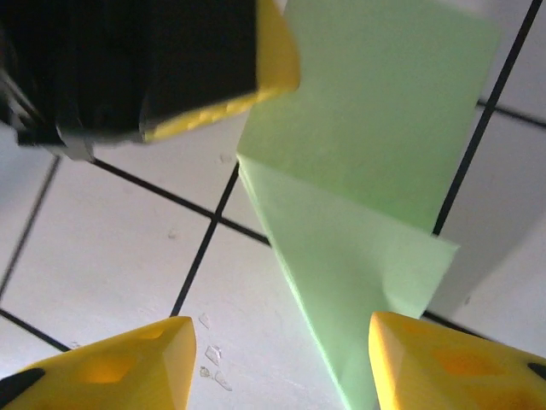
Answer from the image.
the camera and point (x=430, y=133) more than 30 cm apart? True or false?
False
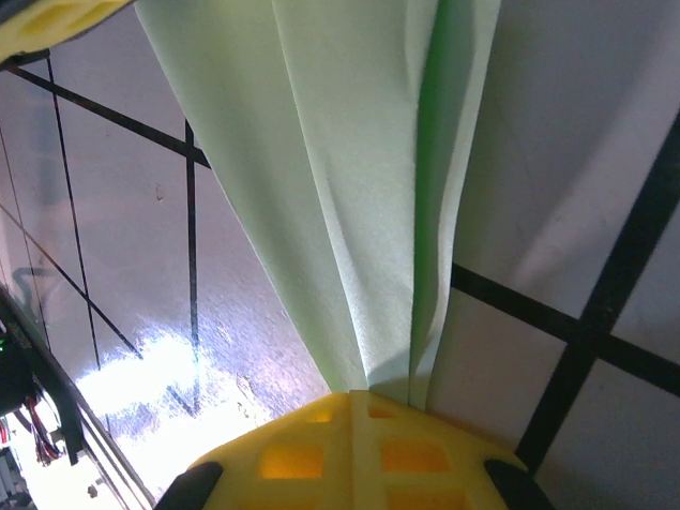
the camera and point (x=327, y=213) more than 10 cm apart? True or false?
False
